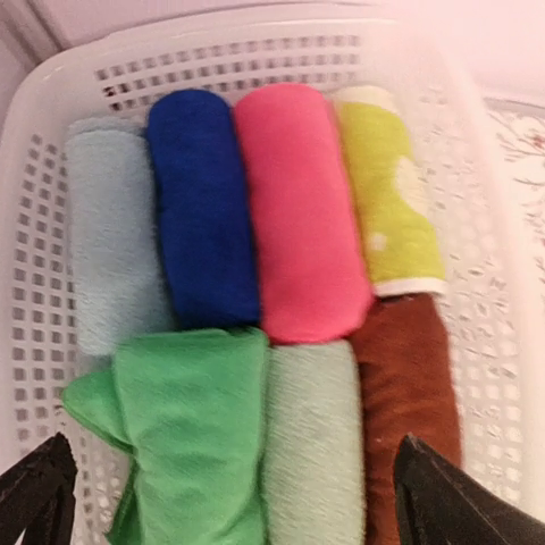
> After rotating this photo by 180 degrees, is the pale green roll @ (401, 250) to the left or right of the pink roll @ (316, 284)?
Left.
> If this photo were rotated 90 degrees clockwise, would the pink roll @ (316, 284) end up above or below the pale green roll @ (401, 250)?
Above.
